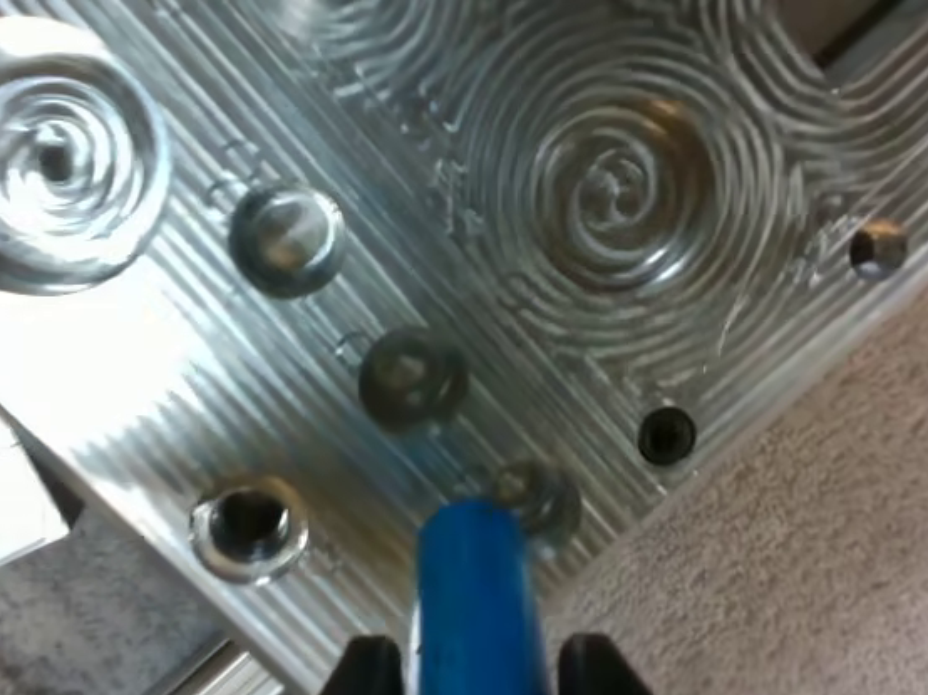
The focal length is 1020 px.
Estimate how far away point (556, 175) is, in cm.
16.5
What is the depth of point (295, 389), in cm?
16.7
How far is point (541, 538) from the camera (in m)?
0.177
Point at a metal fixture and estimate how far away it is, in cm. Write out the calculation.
Position in the image: (250, 531)
Opposite edges: (202, 560), (302, 502)
Size in the image = sqrt((302 - 202)^2 + (560 - 502)^2) = 116 px
True size: about 1.9 cm
Depth = focal length * true size / size in the image = 1020 * 1.9 / 116 = 16.7 cm
